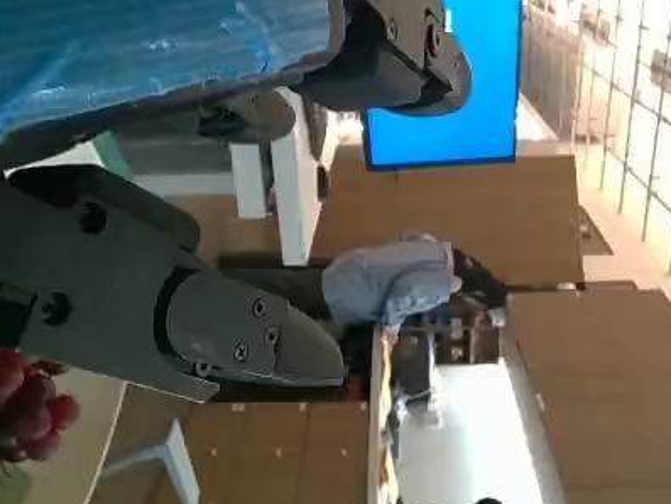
Along the camera's viewing axis, the blue screen at (x=485, y=26) is 4.5 ft out.
The depth of the spot at pixel (x=335, y=435) is 8.8 ft.
The range from the camera to the spot at pixel (x=318, y=457) is 8.5 ft.
The camera sees the spot at pixel (x=376, y=472) at a depth of 8.2 ft.
The estimated depth of the spot at pixel (x=360, y=305) from the camera is 10.9 ft.
Between the spot at pixel (x=352, y=288) and the spot at pixel (x=600, y=242), the one more in the foreground is the spot at pixel (x=352, y=288).
